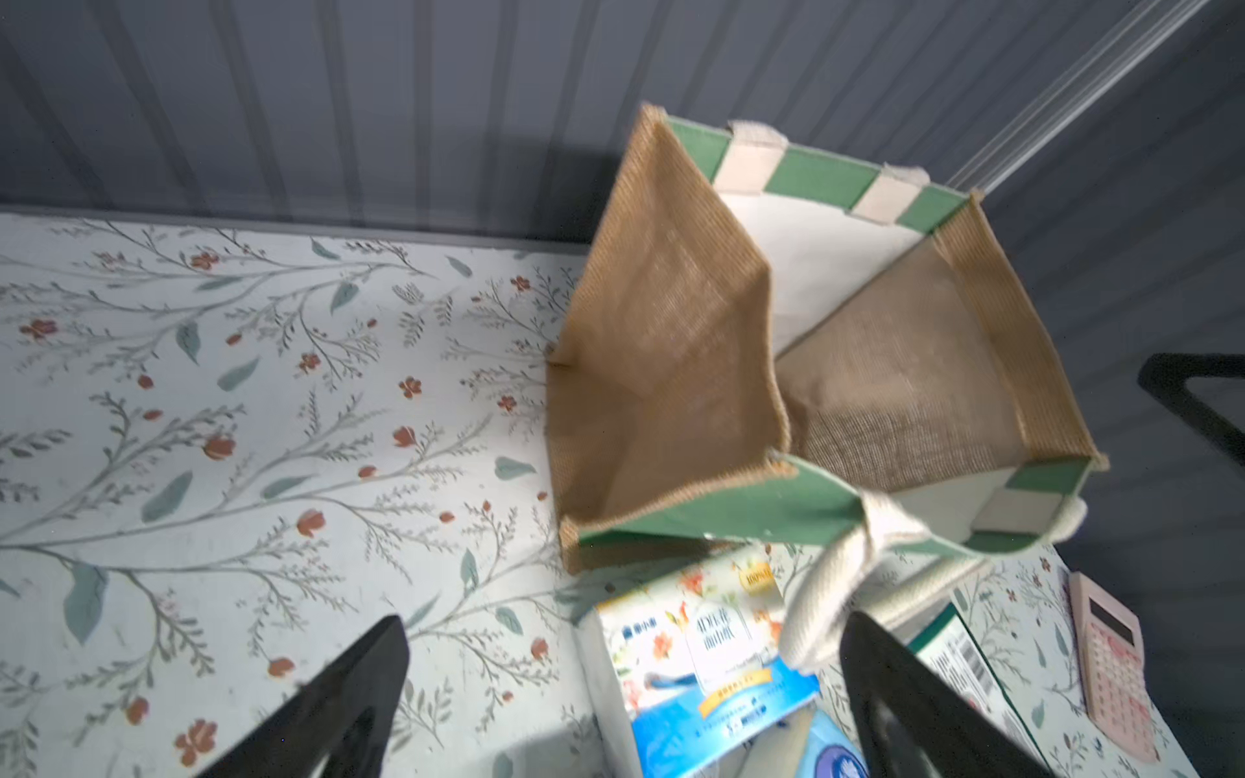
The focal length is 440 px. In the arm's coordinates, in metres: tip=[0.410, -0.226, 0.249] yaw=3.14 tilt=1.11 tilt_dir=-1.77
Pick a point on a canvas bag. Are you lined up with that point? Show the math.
Canvas bag: at (806, 374)
Going straight down, the gripper lands at: (491, 682)
Offset right in the image ≈ 0.220 m
Offset up in the image ≈ 0.207 m
Image right, in the arm's axes = (cos(yaw), sin(yaw)) = (cos(3.14), sin(3.14)) = (-1.000, 0.002)
Image up, in the arm's axes = (-sin(yaw), cos(yaw)) = (-0.002, -1.000)
Move = offset right × image right + offset up × image up = 0.220 × (-1.000, 0.002) + 0.207 × (-0.002, -1.000) = (-0.220, -0.207) m
Goal = tip + move = (0.410, -0.226) + (-0.220, -0.207) = (0.190, -0.433) m
Distance to move = √((-0.220)² + (-0.207)²) = 0.302 m
Lined up (within 0.02 m)? 0.302 ≥ 0.02, so no
